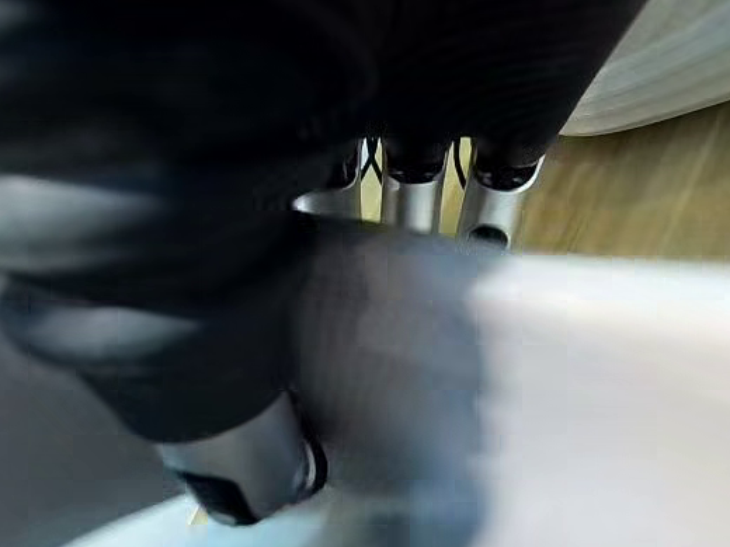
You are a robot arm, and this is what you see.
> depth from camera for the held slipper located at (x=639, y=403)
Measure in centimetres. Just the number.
7.3
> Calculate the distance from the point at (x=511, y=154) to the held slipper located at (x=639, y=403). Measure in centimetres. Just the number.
5.4
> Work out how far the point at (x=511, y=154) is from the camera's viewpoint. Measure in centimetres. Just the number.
9.1
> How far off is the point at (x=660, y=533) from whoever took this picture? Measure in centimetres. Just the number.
6.8
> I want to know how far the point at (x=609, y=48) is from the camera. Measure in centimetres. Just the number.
6.5
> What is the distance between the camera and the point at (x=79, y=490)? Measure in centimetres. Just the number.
6.5
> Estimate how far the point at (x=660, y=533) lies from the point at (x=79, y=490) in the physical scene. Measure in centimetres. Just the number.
9.5
